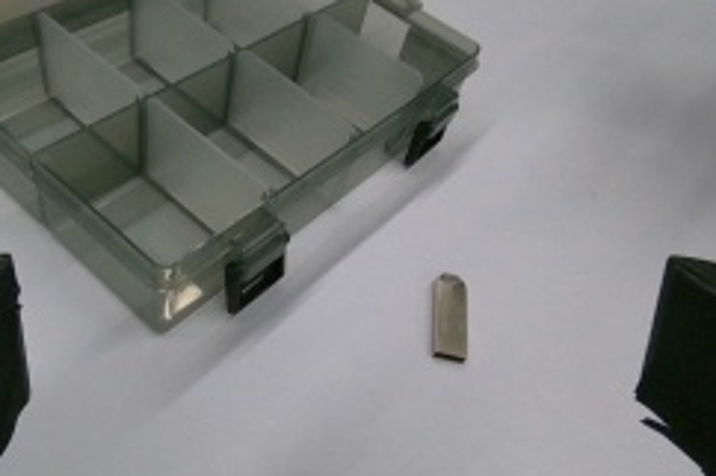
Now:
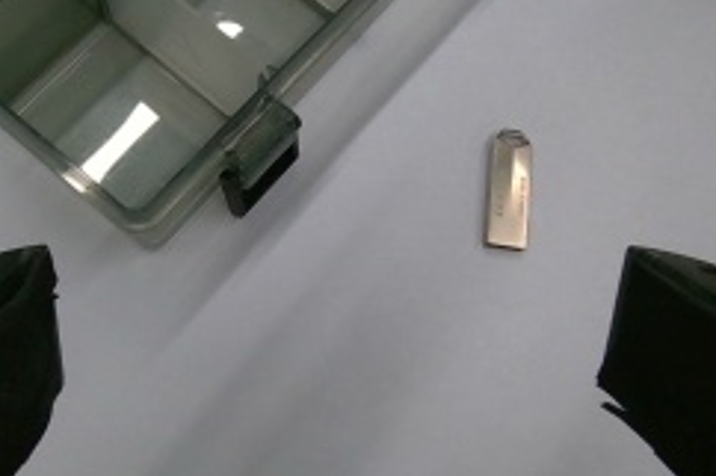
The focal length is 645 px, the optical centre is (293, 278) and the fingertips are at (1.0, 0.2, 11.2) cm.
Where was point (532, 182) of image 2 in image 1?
[468, 314]
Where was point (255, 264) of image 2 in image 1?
[244, 354]
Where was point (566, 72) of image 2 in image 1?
[489, 244]
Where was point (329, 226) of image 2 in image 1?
[307, 330]
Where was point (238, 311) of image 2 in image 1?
[227, 388]
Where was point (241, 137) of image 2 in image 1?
[244, 231]
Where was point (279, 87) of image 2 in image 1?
[275, 207]
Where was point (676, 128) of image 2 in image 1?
[576, 288]
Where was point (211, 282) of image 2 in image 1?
[206, 363]
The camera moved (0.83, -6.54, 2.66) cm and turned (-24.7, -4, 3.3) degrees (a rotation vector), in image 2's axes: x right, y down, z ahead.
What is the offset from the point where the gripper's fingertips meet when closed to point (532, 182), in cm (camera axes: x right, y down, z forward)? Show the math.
Match in image 1: (468, 314)
Lens distortion: small
Corrected for the turn = (468, 314) rotated by (24.7, 4, -3.3) degrees = (527, 8)
Shift in y = 8 - 182 = -174 px
Pixels from centre = 8 - 278 = -270 px
Depth = (focal length · move down - pixels from centre · move ahead) / shift = (645 · (-6.54) - (-270) · 2.66) / (-174) = (-4218.3 - (-718.2)) / (-174) = -3500.1 / (-174) = 20.1 cm
Right of the camera = (x - centre x) · depth / focal length = (532 - 293) · 20.1 / 645 = 7.4 cm
Down from the camera = (y - centre y) · depth / focal length = (182 - 278) · 20.1 / 645 = -3.0 cm
Offset = (right, down, depth) - fingertips = (7.4, -3.0, 20.1) - (1.0, 0.2, 11.2) = (6.4, -3.2, 8.9) cm
Between the fingers? no
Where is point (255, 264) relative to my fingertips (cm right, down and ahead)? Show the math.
Match in image 1: (244, 354)
Lens distortion: small
Corrected for the turn = (244, 354) rotated by (24.7, 4, -3.3) degrees = (285, 70)
Shift in y = 70 - 264 = -194 px
Pixels from centre = 70 - 278 = -208 px
Depth = (focal length · move down - pixels from centre · move ahead) / shift = (645 · (-6.54) - (-208) · 2.66) / (-194) = (-4218.3 - (-553.28)) / (-194) = -3665.02 / (-194) = 18.9 cm
Right of the camera = (x - centre x) · depth / focal length = (255 - 293) · 18.9 / 645 = -1.1 cm
Down from the camera = (y - centre y) · depth / focal length = (264 - 278) · 18.9 / 645 = -0.4 cm
Offset = (right, down, depth) - fingertips = (-1.1, -0.4, 18.9) - (1.0, 0.2, 11.2) = (-2.1, -0.6, 7.7) cm
Between the fingers? no
